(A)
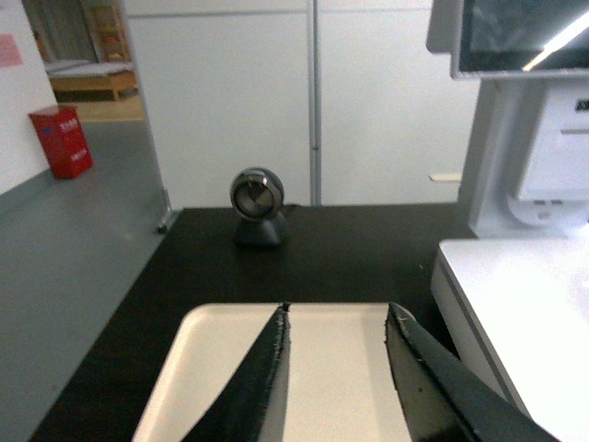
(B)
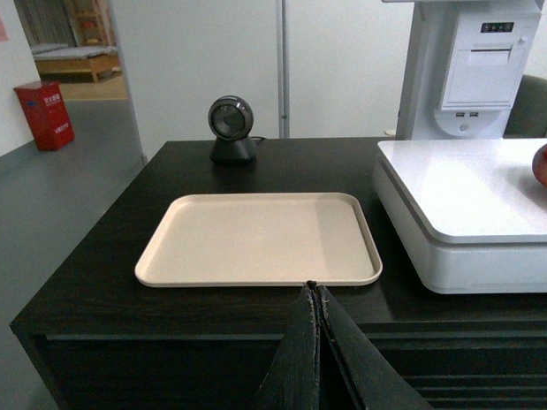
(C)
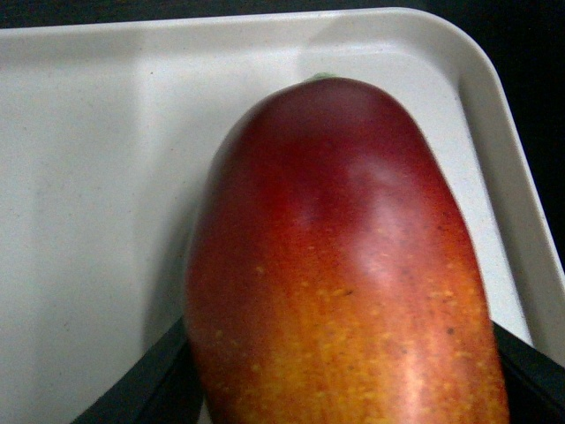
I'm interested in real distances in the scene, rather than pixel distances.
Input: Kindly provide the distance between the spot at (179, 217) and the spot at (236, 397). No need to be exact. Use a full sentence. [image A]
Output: The distance from the spot at (179, 217) to the spot at (236, 397) is 717 millimeters.
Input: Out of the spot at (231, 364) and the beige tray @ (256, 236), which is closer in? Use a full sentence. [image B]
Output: Of the spot at (231, 364) and the beige tray @ (256, 236), nearest the camera position is the spot at (231, 364).
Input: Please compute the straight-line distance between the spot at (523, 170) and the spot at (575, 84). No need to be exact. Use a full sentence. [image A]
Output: The straight-line distance between the spot at (523, 170) and the spot at (575, 84) is 110 millimeters.
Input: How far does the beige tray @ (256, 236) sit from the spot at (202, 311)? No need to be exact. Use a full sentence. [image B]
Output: The distance of the spot at (202, 311) from the beige tray @ (256, 236) is about 149 millimeters.
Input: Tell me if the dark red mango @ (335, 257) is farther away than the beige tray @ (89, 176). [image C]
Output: no
